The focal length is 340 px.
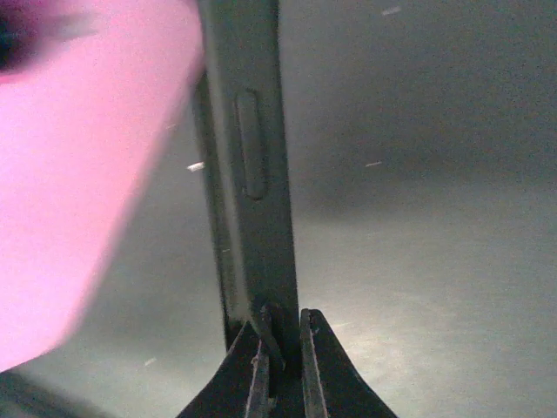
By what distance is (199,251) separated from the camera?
0.244 meters

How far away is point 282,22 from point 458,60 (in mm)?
104

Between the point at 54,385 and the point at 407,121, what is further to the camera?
the point at 54,385

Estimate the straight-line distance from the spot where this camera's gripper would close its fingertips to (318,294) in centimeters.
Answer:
11.8

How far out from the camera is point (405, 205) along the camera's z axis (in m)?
0.187

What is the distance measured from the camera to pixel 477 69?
0.169 metres

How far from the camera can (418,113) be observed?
0.595 feet

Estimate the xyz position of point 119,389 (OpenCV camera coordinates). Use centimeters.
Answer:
(-13.2, 15.2, 28.6)

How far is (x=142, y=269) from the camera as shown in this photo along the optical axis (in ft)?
0.874

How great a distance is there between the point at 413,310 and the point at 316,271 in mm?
59

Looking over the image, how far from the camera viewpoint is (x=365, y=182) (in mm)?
195

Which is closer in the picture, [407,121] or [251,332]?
[251,332]

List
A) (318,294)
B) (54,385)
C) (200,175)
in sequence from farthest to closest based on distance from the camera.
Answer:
1. (54,385)
2. (200,175)
3. (318,294)

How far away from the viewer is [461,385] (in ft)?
0.593

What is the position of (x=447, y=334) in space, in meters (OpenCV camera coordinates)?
(0.093, 0.067, 0.182)

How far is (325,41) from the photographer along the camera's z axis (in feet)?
0.652

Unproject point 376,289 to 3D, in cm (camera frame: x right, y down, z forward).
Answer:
(5.8, 4.6, 19.6)

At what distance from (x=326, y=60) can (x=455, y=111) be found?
0.252 feet

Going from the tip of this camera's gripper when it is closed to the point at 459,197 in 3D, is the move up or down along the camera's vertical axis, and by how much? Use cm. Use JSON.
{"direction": "up", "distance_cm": 4.0}

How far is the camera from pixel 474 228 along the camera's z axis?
6.85 inches

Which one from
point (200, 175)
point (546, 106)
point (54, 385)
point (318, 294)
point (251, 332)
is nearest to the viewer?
point (251, 332)

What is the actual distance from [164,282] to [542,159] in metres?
0.246

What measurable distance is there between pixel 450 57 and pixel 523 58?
0.032m

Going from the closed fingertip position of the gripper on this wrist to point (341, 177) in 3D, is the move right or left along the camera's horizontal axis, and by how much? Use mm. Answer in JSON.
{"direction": "right", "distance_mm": 36}

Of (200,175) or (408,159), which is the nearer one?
(408,159)

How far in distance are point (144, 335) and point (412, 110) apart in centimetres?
25.1

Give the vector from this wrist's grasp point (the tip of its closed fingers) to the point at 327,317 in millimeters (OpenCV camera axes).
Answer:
(29, 32, 113)
